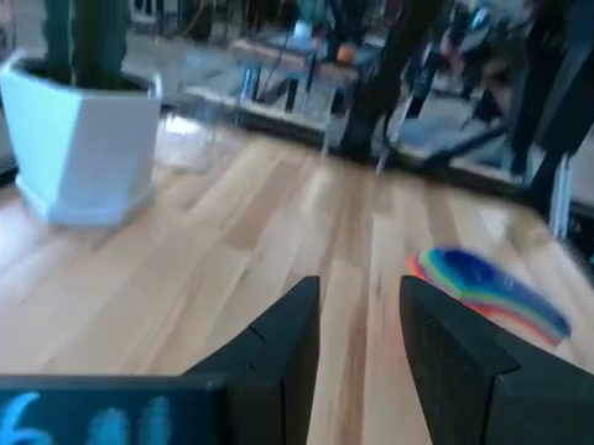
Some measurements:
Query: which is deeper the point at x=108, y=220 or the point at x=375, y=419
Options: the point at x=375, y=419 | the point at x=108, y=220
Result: the point at x=108, y=220
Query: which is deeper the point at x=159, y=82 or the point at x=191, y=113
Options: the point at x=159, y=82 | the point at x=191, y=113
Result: the point at x=191, y=113
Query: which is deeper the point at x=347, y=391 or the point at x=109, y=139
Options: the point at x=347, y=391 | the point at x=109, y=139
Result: the point at x=109, y=139
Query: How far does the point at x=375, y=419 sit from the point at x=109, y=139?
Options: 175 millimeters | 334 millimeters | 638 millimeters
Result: 334 millimeters
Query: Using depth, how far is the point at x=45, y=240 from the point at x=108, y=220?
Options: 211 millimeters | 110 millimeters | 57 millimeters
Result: 57 millimeters
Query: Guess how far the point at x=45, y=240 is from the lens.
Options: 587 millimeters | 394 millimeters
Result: 394 millimeters
